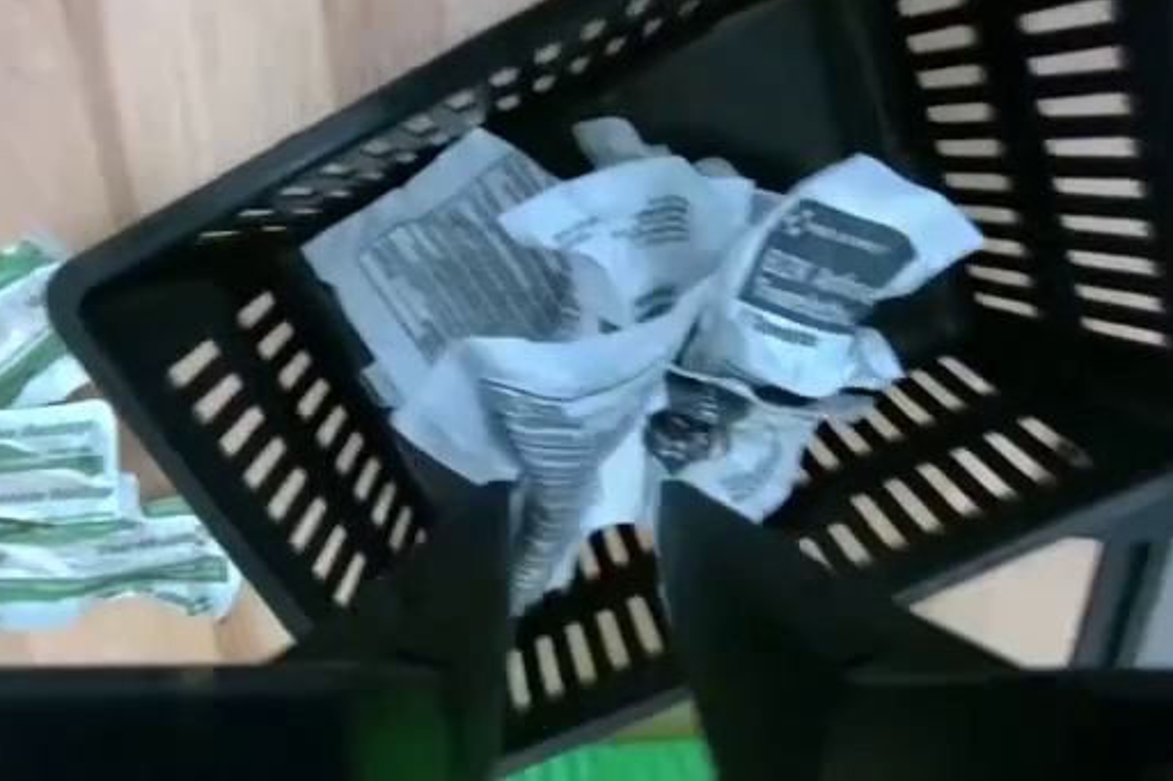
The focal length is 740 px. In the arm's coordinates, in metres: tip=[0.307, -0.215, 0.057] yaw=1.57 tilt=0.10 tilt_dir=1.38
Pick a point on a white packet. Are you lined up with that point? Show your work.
White packet: pixel (562, 527)
Spot straight below the gripper: (569, 472)
Error right in the picture ≈ -0.001 m
Error up in the picture ≈ -0.010 m
Picture right, in the arm's axes = (cos(yaw), sin(yaw)) = (cos(1.57), sin(1.57)) = (0.001, 1.000)
Picture up, in the arm's axes = (-sin(yaw), cos(yaw)) = (-1.000, 0.001)
Move = error right × picture right + error up × picture up = -0.001 × (0.001, 1.000) + (-0.010) × (-1.000, 0.001) = (0.010, -0.001) m
New position = tip + move = (0.307, -0.215) + (0.010, -0.001) = (0.317, -0.216) m
Distance to move = √(0.010² + (-0.001)²) = 0.010 m
Lined up (within 0.02 m)? 0.010 < 0.02, so yes
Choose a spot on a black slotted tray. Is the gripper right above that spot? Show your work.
Black slotted tray: pixel (347, 143)
Spot straight below the gripper: (569, 472)
Error right in the picture ≈ -0.031 m
Error up in the picture ≈ 0.051 m
Picture right, in the arm's axes = (cos(yaw), sin(yaw)) = (cos(1.57), sin(1.57)) = (0.001, 1.000)
Picture up, in the arm's axes = (-sin(yaw), cos(yaw)) = (-1.000, 0.001)
Move = error right × picture right + error up × picture up = -0.031 × (0.001, 1.000) + 0.051 × (-1.000, 0.001) = (-0.051, -0.031) m
New position = tip + move = (0.307, -0.215) + (-0.051, -0.031) = (0.256, -0.246) m
Distance to move = √((-0.051)² + (-0.031)²) = 0.060 m
Lined up (within 0.02 m)? 0.060 ≥ 0.02, so no
